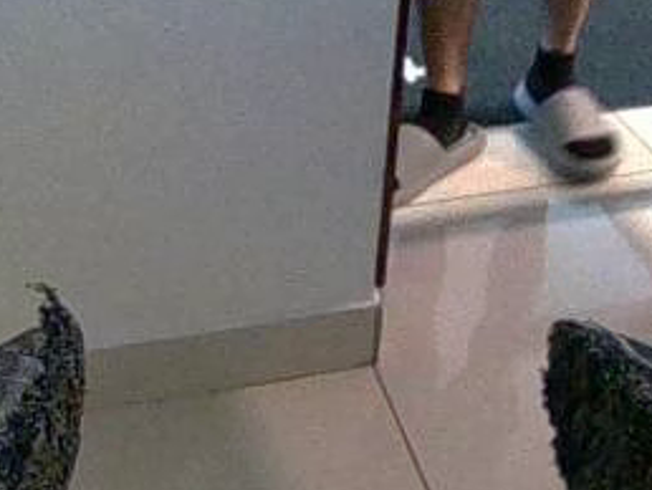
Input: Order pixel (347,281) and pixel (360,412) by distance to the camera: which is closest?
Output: pixel (347,281)
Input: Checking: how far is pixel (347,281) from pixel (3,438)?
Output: roughly 38.4 in
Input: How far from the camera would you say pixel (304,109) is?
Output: roughly 37.4 in
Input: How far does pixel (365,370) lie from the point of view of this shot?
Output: roughly 49.2 in
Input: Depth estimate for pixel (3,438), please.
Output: roughly 3.2 in
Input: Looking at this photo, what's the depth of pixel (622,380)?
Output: roughly 3.8 in
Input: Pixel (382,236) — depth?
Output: roughly 41.8 in
